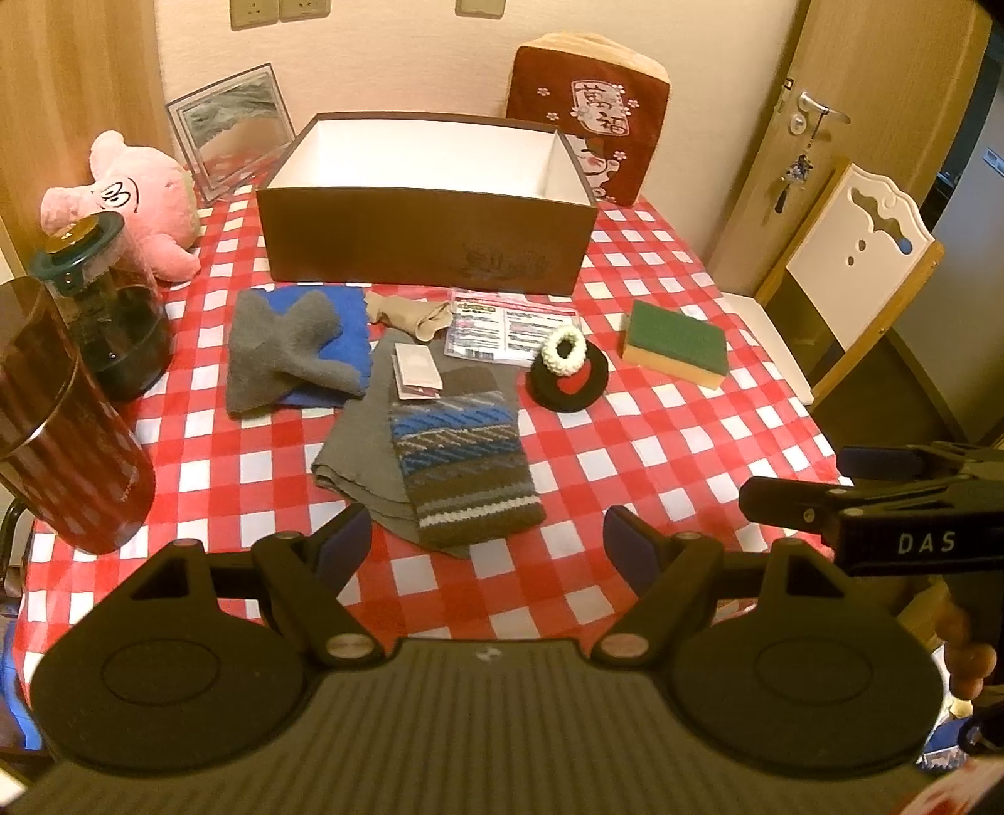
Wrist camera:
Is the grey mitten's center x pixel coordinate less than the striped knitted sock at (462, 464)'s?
yes
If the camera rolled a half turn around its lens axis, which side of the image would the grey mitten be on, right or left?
right
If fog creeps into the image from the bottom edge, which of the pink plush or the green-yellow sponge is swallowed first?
the green-yellow sponge
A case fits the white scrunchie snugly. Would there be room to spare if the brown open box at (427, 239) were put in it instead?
no
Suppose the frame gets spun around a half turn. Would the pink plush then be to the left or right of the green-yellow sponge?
right
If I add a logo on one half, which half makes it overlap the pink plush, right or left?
left
